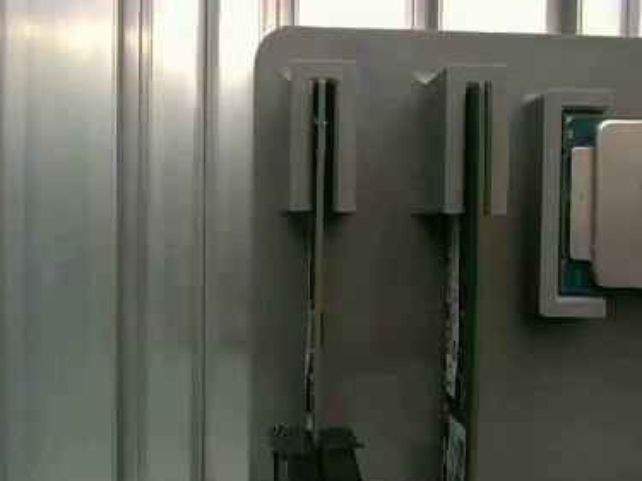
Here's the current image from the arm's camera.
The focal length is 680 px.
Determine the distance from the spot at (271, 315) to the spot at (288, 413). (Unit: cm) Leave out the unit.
2.7
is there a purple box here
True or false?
False.
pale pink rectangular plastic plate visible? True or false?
False.
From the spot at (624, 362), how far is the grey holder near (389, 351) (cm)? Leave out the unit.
6.5
